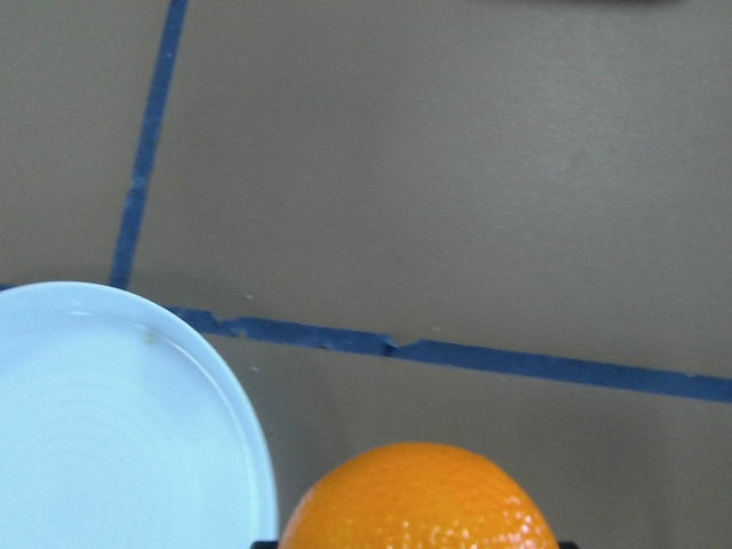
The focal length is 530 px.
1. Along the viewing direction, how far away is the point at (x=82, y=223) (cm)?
It's roughly 25.3 centimetres from the lens.
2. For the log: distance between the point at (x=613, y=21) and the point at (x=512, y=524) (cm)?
Just about 23.0 centimetres.
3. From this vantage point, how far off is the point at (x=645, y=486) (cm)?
The depth is 20.8 centimetres.
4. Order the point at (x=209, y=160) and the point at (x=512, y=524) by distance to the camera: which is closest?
Looks like the point at (x=512, y=524).
